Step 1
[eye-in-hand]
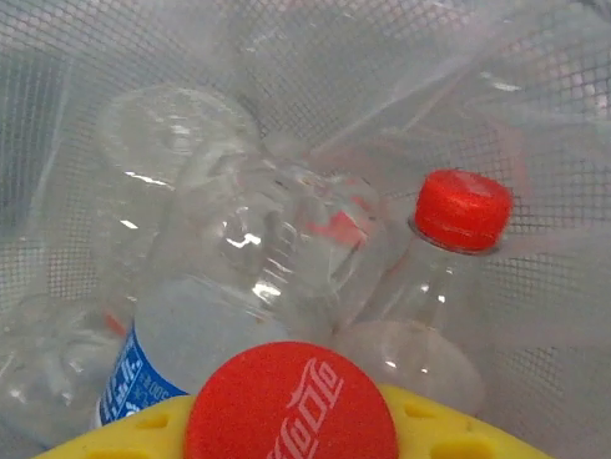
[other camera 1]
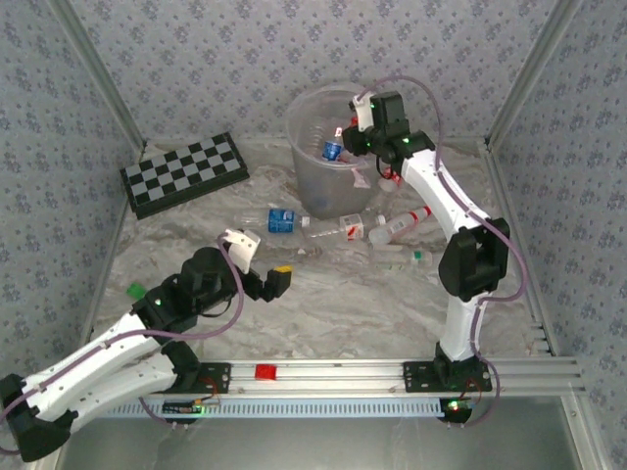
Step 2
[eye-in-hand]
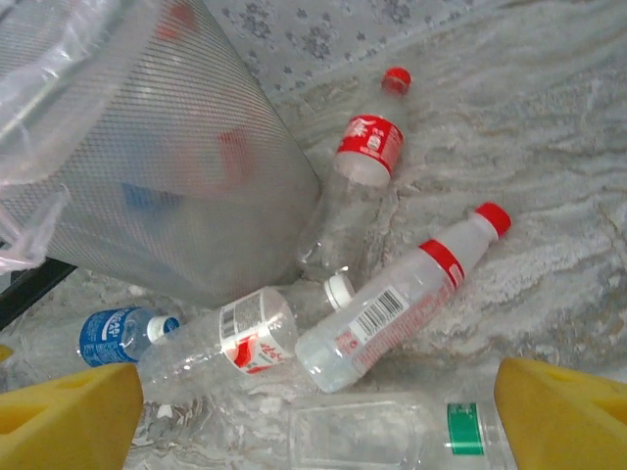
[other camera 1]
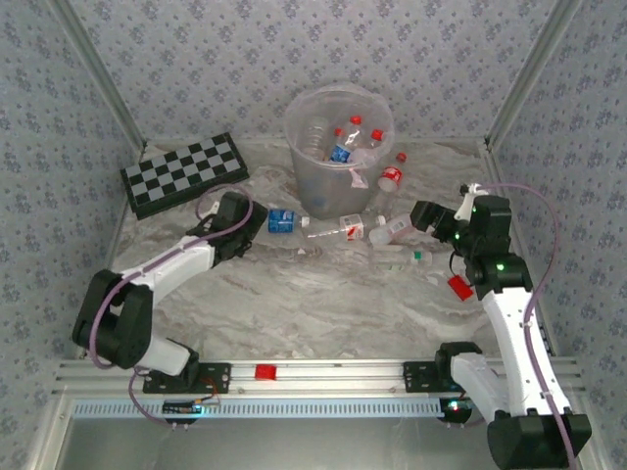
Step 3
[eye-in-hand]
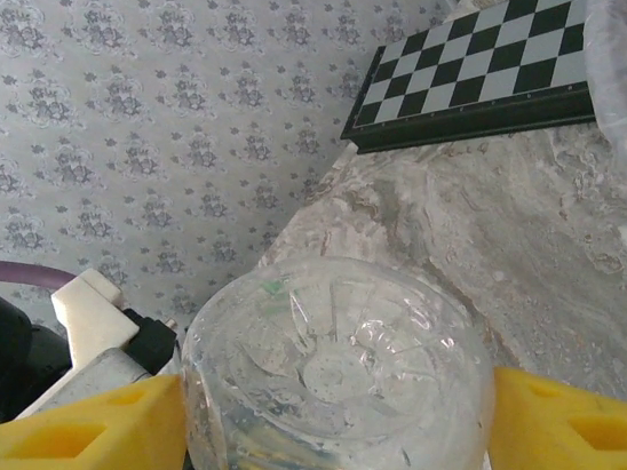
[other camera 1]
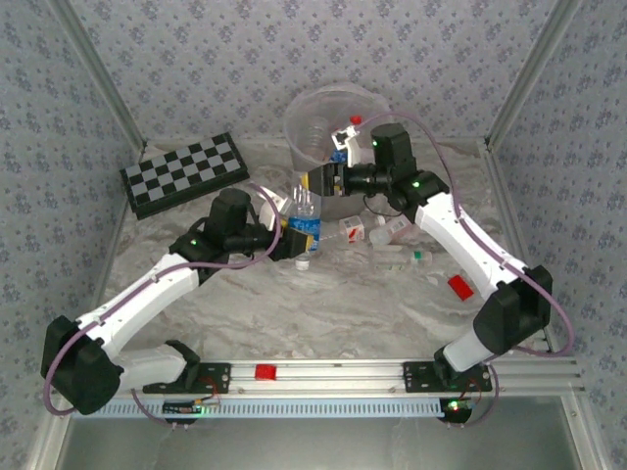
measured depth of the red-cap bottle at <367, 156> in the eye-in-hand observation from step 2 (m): 0.370
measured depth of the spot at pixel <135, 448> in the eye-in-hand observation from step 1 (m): 0.068
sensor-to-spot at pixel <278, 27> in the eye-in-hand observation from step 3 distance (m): 0.641
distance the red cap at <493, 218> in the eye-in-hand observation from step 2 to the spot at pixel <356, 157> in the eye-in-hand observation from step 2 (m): 0.137
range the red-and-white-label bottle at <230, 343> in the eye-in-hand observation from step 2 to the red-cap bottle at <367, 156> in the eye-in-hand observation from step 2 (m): 0.214
